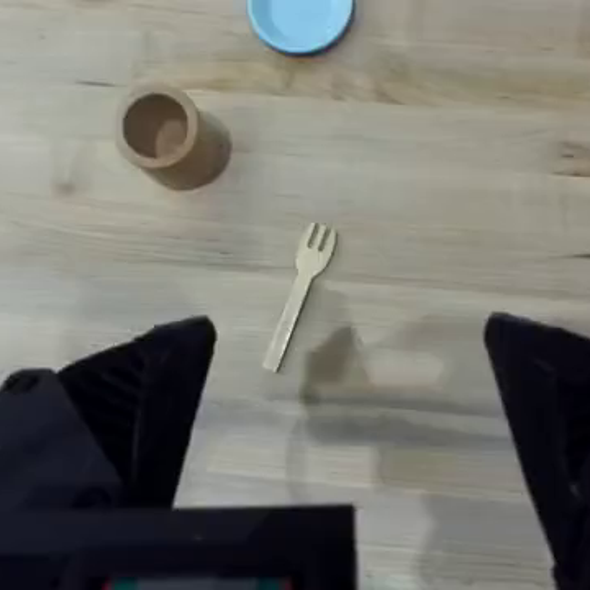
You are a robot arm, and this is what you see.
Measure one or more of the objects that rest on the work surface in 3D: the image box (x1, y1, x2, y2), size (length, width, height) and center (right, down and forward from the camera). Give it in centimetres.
wooden cup: [116, 84, 231, 190]; [6.6, 5.7, 5.8]; [-8.3, -10.6, 43.0] cm

